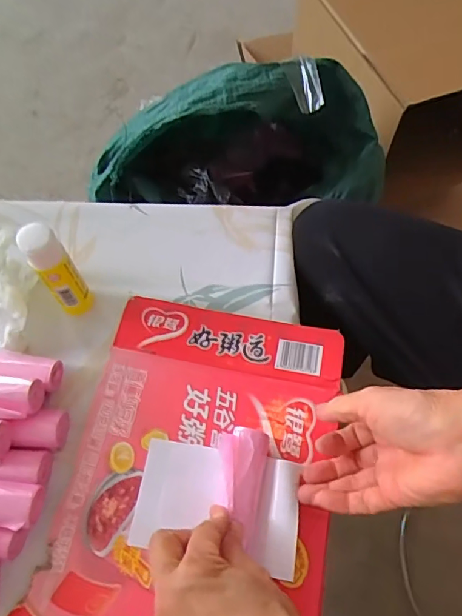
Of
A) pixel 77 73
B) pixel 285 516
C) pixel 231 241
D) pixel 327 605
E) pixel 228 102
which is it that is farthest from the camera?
pixel 77 73

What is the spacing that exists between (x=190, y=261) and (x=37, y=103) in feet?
3.326

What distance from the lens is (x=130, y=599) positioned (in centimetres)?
34.3

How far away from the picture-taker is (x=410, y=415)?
0.927 ft

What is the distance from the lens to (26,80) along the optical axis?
3.941 feet

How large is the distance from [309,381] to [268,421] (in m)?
0.049

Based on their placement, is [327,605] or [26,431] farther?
[327,605]

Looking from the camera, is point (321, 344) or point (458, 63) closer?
point (321, 344)

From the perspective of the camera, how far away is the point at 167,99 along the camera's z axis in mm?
623

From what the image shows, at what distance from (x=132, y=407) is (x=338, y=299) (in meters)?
0.207

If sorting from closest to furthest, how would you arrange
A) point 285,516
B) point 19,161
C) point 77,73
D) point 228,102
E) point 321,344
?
point 285,516, point 321,344, point 228,102, point 19,161, point 77,73

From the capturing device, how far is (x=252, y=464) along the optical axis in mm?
362

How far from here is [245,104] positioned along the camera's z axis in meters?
0.542

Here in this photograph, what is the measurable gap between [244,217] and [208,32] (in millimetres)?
991

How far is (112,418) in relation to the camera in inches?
15.77

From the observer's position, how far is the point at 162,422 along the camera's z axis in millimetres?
401

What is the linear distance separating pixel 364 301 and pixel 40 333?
29.0 cm

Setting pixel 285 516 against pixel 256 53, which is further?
pixel 256 53

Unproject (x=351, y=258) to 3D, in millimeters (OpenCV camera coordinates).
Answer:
(108, -44, 434)

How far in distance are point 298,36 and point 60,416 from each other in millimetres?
983

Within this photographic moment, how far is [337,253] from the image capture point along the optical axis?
1.414 ft

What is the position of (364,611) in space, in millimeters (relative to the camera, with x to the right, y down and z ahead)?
(191, 435, 698)

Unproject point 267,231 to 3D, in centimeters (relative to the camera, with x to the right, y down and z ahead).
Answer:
(3.7, -7.7, 48.6)
